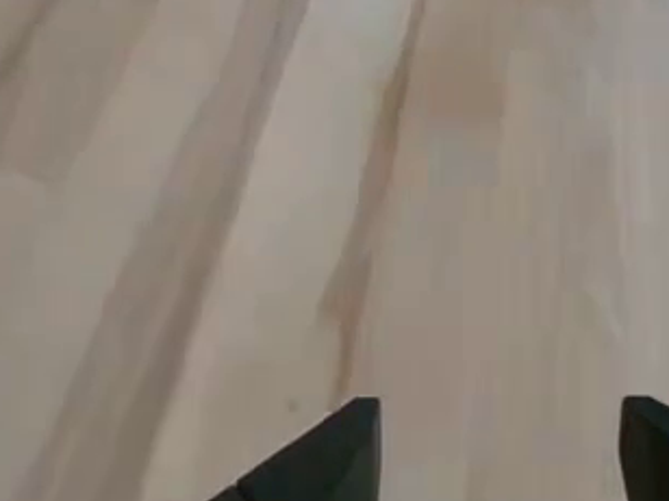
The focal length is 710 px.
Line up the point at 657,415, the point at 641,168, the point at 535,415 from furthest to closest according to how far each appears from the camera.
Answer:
the point at 641,168 → the point at 535,415 → the point at 657,415

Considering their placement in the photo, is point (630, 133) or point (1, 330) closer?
point (1, 330)

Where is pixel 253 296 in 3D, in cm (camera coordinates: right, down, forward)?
(-2.3, 1.4, 21.5)

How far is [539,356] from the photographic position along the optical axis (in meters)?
0.253

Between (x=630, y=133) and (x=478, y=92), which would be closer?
(x=478, y=92)

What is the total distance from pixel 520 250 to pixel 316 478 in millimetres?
214

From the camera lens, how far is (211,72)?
247 mm

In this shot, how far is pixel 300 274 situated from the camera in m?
0.226

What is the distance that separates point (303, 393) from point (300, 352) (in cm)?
1.3

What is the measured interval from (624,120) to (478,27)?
0.092m

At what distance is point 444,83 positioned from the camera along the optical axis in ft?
0.979

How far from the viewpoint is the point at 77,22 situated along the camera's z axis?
0.233 meters

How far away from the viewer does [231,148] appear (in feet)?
0.775

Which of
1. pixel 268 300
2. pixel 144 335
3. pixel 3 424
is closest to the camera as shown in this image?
pixel 3 424

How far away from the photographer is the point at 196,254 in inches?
8.41

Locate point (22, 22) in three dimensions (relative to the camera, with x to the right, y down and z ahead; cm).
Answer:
(-9.0, -6.6, 22.5)

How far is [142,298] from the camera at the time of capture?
0.200 m

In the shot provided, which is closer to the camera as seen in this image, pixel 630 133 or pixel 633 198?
pixel 633 198

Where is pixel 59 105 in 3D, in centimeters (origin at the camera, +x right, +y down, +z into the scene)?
(-7.7, -4.1, 21.7)

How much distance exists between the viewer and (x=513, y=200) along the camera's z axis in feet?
0.937

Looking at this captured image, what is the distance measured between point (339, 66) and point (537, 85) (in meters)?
0.107

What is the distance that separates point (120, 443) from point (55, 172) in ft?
0.255

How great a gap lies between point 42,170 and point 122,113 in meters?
0.031
